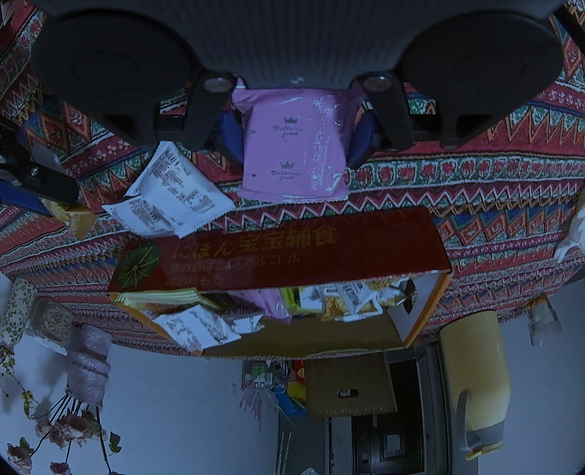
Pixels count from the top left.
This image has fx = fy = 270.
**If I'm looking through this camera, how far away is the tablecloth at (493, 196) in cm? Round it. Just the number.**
21

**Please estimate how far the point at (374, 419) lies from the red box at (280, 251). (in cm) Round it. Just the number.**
475

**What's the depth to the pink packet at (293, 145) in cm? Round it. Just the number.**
13

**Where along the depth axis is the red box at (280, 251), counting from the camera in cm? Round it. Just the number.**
22

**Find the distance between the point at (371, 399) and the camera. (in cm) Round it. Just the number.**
95

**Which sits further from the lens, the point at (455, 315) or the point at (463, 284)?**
point at (455, 315)

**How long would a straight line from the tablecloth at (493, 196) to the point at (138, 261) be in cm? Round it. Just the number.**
36

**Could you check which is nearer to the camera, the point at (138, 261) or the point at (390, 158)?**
point at (390, 158)

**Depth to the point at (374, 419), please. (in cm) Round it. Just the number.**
358

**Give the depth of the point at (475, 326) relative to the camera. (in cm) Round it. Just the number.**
44

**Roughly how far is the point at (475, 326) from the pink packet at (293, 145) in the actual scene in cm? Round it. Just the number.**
53

